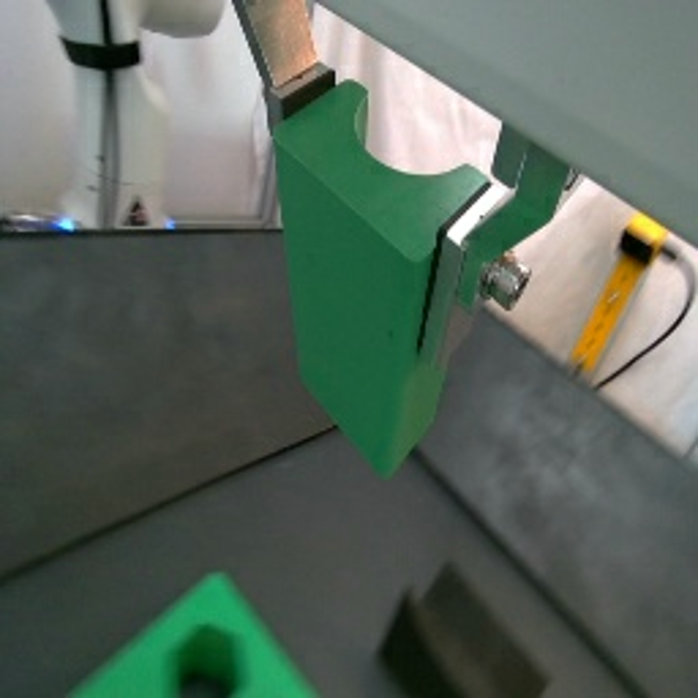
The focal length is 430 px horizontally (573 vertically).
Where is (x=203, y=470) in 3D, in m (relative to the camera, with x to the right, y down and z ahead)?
(-0.148, 0.096, 0.458)

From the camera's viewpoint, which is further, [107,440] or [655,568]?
[655,568]

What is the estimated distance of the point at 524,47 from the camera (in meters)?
0.066

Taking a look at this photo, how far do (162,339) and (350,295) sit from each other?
14.25 inches

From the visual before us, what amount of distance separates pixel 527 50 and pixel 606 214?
655 millimetres

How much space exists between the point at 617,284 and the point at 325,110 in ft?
1.969

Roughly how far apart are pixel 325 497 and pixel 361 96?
0.420m

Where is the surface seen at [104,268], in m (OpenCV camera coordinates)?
(-0.229, -0.061, 0.412)

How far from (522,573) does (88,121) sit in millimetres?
687

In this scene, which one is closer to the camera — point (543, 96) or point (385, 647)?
point (543, 96)

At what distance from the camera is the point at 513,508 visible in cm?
54.7

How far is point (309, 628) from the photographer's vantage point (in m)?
0.393

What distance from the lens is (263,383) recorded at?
1.707ft

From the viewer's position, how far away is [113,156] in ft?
1.778

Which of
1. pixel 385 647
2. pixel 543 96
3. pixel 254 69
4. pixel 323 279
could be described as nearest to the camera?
pixel 543 96

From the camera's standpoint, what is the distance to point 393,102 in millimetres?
830

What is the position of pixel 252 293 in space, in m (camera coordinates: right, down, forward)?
(-0.109, -0.054, 0.524)

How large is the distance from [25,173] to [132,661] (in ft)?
2.637

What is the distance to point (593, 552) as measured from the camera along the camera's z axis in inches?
19.91

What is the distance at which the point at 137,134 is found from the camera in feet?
1.792

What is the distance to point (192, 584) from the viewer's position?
0.385 m

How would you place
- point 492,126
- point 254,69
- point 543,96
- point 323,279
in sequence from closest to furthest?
point 543,96 < point 323,279 < point 492,126 < point 254,69
